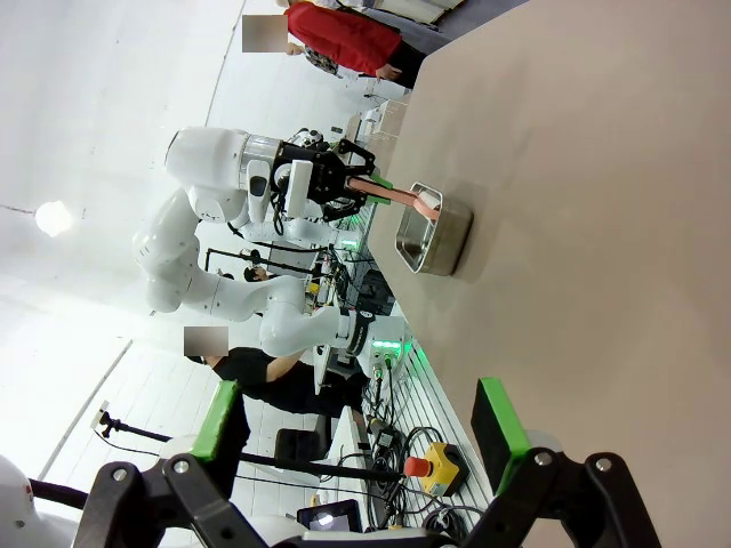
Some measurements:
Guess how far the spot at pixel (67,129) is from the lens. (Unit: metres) 3.543 m
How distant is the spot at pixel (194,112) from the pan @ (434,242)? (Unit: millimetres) 4182 mm
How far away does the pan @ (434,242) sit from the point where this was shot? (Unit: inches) 22.7 in
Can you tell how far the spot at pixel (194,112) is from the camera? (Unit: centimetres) 387.9 cm
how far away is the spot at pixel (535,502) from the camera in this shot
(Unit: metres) 0.077 m
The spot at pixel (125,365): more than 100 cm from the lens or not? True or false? true
